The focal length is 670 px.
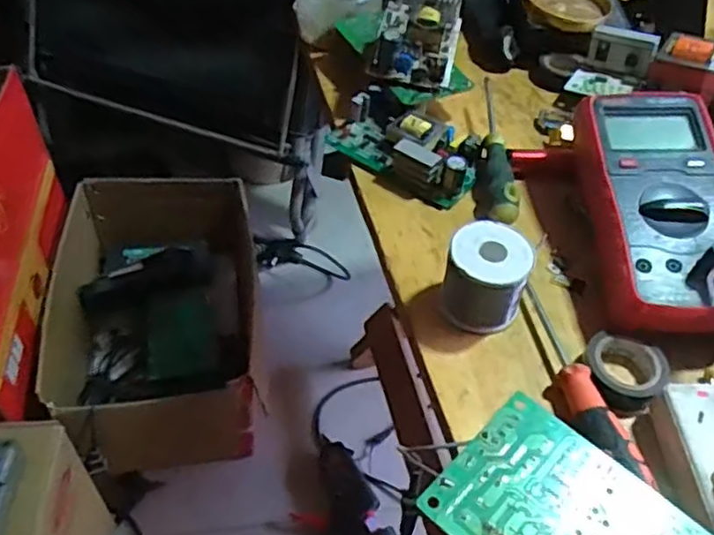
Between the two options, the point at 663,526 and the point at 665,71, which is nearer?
the point at 663,526

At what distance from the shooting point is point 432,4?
0.600 m

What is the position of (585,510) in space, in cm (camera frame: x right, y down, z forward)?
(11.1, 11.8, 32.7)

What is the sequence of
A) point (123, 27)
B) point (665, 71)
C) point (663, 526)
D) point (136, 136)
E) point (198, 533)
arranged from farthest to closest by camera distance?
point (136, 136) > point (123, 27) > point (198, 533) > point (665, 71) > point (663, 526)

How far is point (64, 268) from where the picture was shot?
92.2 cm

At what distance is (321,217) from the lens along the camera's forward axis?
3.752ft

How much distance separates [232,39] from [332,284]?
56.1 cm

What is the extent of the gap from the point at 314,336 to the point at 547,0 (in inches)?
24.39

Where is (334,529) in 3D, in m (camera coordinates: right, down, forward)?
(-0.029, 0.340, 0.876)

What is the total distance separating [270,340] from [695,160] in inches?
28.09

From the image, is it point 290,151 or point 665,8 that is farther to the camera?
point 290,151

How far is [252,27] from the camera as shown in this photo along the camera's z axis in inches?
53.61

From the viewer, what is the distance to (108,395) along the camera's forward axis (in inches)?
35.88

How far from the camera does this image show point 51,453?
614 millimetres

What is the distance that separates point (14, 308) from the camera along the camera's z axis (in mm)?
773

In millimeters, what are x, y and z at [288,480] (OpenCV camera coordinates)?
(-93, 288, 911)

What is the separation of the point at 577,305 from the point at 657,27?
1.123 feet

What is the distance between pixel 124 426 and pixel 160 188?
42.1 centimetres

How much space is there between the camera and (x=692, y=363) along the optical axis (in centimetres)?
44.0

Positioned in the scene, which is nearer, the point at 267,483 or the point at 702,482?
the point at 702,482

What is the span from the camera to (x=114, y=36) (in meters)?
1.170

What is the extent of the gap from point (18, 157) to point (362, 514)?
24.35 inches

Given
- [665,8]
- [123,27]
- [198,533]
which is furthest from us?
[123,27]
